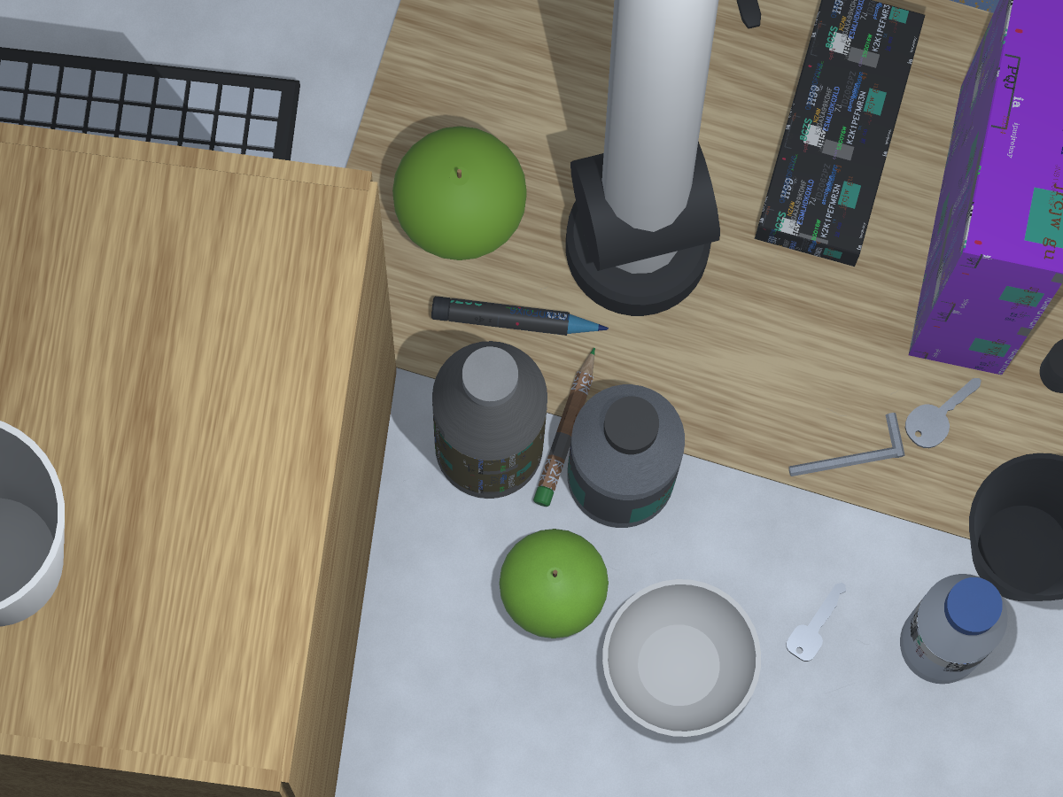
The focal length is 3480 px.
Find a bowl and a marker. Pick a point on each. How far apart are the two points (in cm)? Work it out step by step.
Bowl: pixel (681, 657), depth ≈ 201.1 cm
Marker: pixel (510, 316), depth ≈ 204.1 cm
Gap in the image plane ≈ 22.1 cm
Depth gap = 204.1 - 201.1 = 3.0 cm
Distance = sqrt(gap in the image plane^2 + depth gap^2) = sqrt(22.1^2 + 3.0^2) = 22.3 cm
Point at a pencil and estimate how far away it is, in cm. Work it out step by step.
Position in the image: (564, 433)
Opposite edges: (540, 505), (594, 348)
Size in pixels = sqrt((594 - 540)^2 + (505 - 348)^2) = 166 px
Physical size ≈ 9.9 cm
Depth = focal length * physical size / size in pixels = 3480 * 9.9 / 166 = 207.5 cm
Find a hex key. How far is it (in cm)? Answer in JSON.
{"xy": [857, 457], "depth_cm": 203.4}
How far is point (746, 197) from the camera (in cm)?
207.3
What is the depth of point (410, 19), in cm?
209.4
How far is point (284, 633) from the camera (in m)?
1.607
